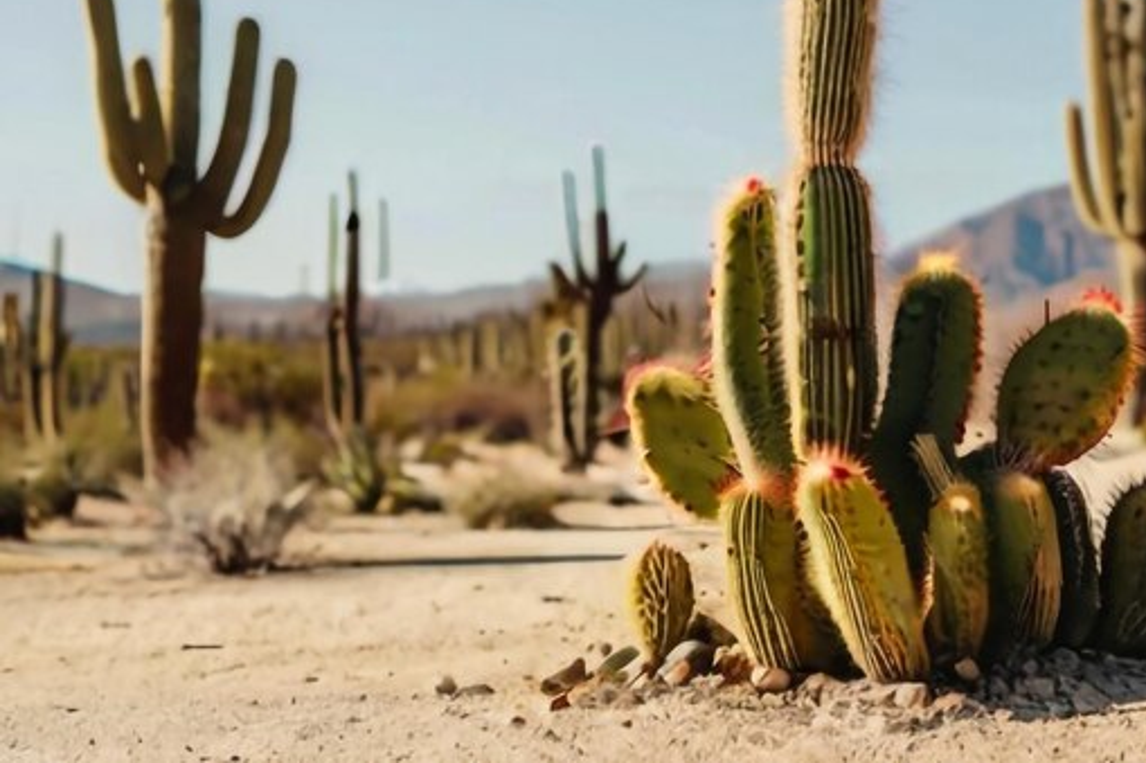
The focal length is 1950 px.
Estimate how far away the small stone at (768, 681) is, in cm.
766.0
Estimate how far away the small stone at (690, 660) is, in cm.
808.6
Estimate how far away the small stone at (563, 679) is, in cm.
837.1
